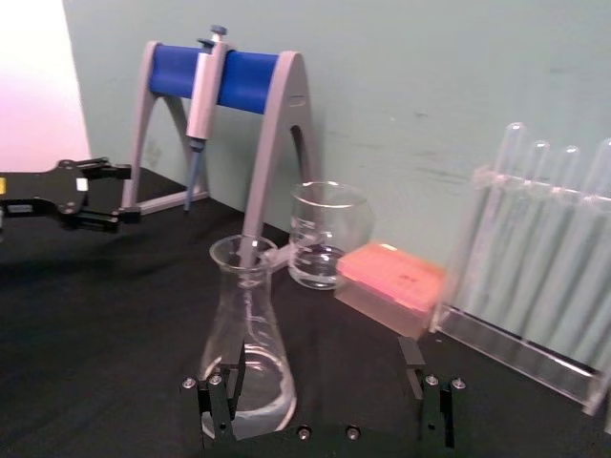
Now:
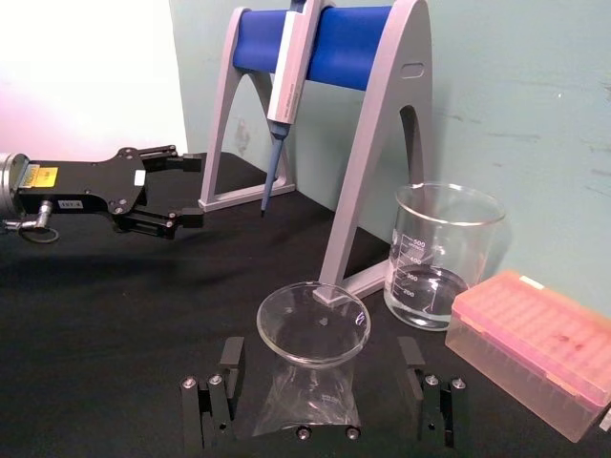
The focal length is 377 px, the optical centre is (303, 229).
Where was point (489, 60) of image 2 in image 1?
[349, 93]
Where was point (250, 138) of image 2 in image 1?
[161, 153]
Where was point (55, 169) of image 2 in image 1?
[3, 179]
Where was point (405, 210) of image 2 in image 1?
[299, 201]
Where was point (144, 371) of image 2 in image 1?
[101, 340]
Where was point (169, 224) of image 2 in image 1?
[114, 220]
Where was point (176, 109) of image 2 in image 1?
[78, 125]
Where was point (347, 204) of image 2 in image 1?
[256, 199]
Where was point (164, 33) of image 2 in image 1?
[62, 52]
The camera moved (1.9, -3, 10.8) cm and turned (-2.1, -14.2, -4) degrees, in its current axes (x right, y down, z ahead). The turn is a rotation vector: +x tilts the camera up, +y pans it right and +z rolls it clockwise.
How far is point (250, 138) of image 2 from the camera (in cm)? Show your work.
Match in image 1: (161, 153)
Lens distortion: small
Corrected for the turn = (161, 153) rotated by (2.1, 14.2, 4) degrees = (265, 137)
Parallax in x = 265 - 250 = 15 px
Pixels from centre = 265 - 303 = -38 px
Depth = (focal length · move right - pixels from centre · move ahead) / parallax = (377 · 1.9 - (-38) · 10.8) / 15 = (716.3 - (-410.4)) / 15 = 1126.7 / 15 = 75.1 cm
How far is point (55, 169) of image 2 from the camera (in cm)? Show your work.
Match in image 1: (3, 179)
Lens distortion: small
Corrected for the turn = (3, 179) rotated by (2.1, 14.2, 4) degrees = (135, 158)
Parallax in x = 135 - 55 = 80 px
Pixels from centre = 135 - 303 = -168 px
Depth = (focal length · move right - pixels from centre · move ahead) / parallax = (377 · 1.9 - (-168) · 10.8) / 80 = (716.3 - (-1814.4)) / 80 = 2530.7 / 80 = 31.6 cm
